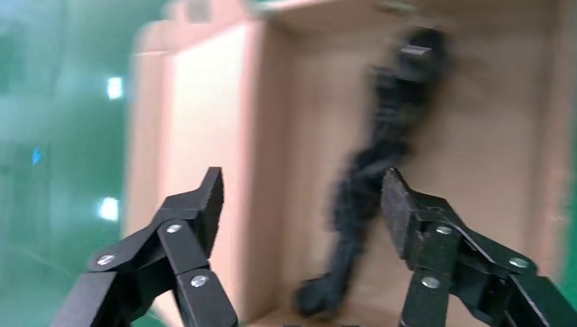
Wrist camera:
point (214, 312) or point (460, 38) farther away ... point (460, 38)
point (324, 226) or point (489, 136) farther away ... point (324, 226)
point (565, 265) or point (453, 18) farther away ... point (453, 18)
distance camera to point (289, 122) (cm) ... 29
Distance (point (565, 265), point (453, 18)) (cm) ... 17
